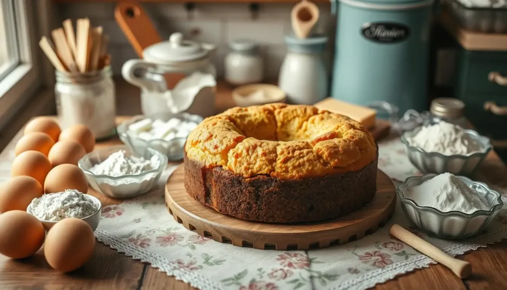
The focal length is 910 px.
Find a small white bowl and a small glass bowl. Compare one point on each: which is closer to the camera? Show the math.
Small white bowl: pixel (124, 181), depth ≈ 111.2 cm
Small glass bowl: pixel (450, 218), depth ≈ 100.9 cm
Comparison: 100.9 < 111.2
Closer to the camera: small glass bowl
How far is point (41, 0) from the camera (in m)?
1.471
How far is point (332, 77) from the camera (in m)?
1.501
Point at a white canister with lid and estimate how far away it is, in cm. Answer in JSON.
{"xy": [171, 73], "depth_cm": 134.6}
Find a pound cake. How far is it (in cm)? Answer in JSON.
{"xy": [280, 163], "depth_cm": 101.2}
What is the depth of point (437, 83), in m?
1.574
